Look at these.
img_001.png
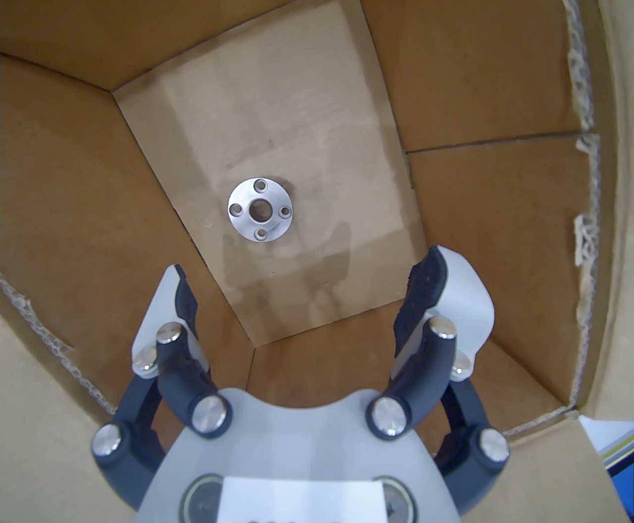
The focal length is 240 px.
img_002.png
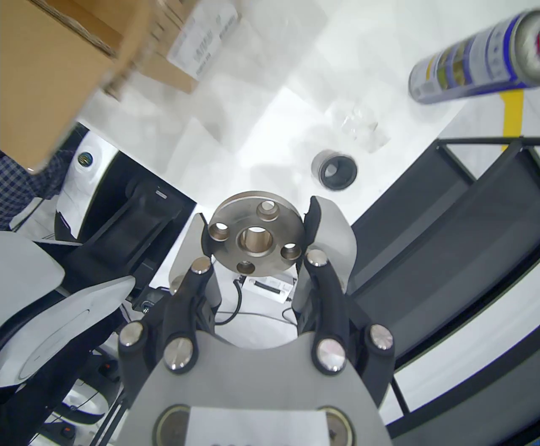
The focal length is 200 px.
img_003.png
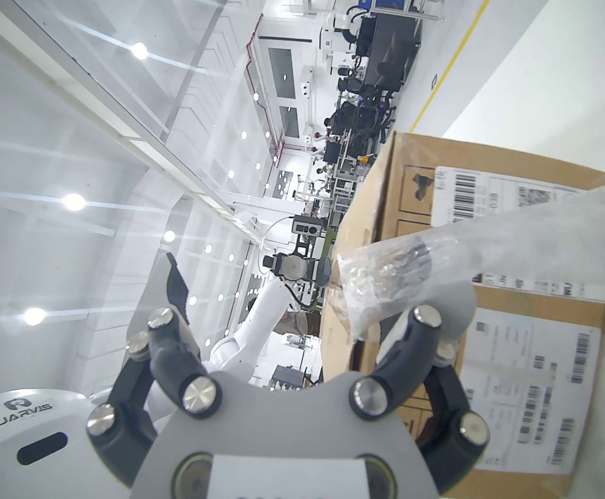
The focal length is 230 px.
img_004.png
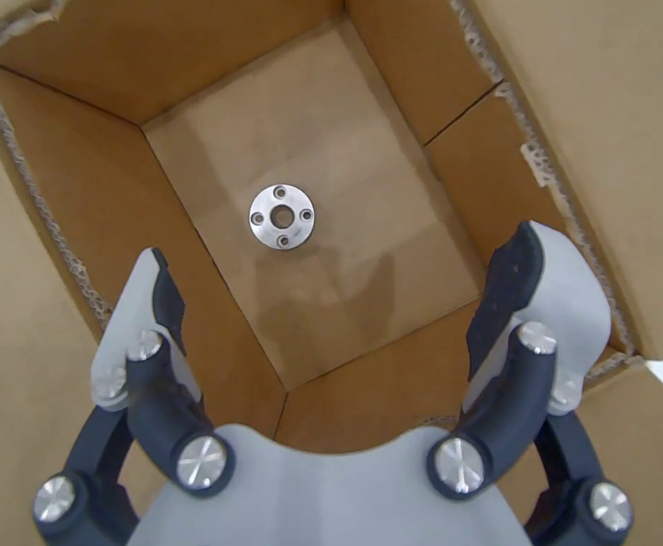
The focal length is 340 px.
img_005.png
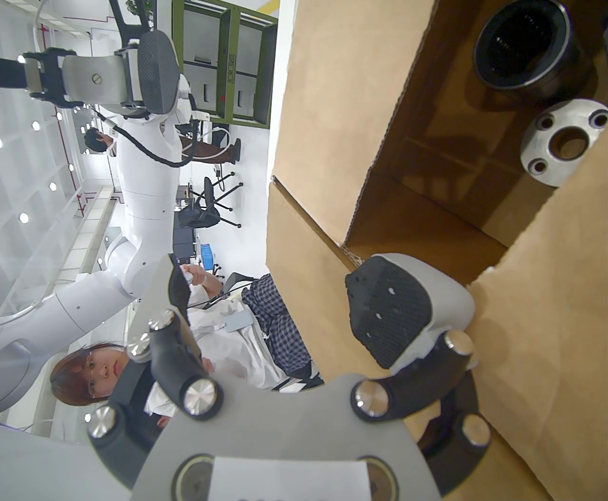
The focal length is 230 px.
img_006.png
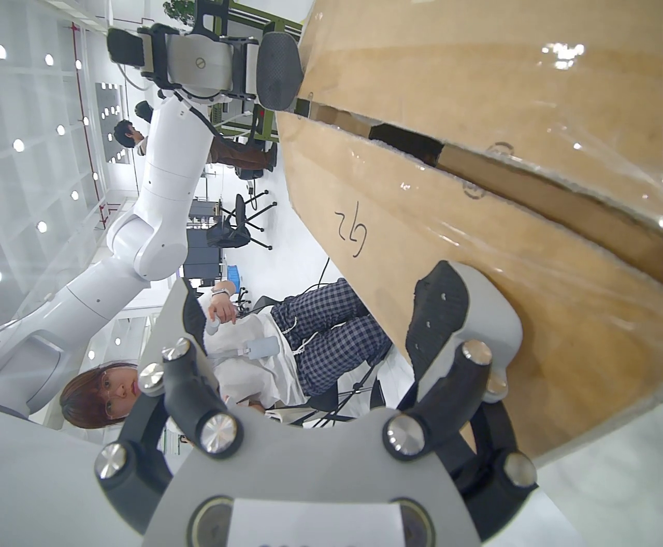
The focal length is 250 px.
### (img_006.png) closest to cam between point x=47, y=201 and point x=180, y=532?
Point x=180, y=532

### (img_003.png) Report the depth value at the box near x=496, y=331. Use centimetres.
12.6 centimeters

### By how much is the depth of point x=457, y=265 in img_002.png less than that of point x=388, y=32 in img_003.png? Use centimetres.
244.1 centimeters

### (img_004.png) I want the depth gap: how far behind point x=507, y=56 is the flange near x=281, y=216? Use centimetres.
16.4 centimeters

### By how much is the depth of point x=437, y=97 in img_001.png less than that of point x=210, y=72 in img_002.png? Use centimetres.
15.3 centimeters

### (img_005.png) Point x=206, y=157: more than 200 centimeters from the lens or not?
Yes

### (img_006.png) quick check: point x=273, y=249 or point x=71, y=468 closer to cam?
Point x=71, y=468

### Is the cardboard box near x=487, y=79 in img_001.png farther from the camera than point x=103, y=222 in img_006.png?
No

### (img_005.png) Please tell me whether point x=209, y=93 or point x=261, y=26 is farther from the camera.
Point x=209, y=93

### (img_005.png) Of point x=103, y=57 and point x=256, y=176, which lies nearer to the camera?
Point x=103, y=57

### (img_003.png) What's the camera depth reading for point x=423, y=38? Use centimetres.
269.8 centimeters

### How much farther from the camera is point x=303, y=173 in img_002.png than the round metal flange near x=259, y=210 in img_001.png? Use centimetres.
12.6 centimeters

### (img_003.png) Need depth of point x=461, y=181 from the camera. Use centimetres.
13.9 centimeters

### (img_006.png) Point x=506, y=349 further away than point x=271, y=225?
No

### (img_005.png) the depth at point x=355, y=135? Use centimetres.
11.9 centimeters

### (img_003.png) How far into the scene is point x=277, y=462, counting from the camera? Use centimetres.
4.6 centimeters

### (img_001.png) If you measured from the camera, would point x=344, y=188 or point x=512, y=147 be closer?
Point x=512, y=147

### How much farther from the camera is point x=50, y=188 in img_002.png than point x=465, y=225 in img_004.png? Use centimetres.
32.0 centimeters

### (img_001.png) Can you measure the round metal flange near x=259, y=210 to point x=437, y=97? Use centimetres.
15.3 centimeters

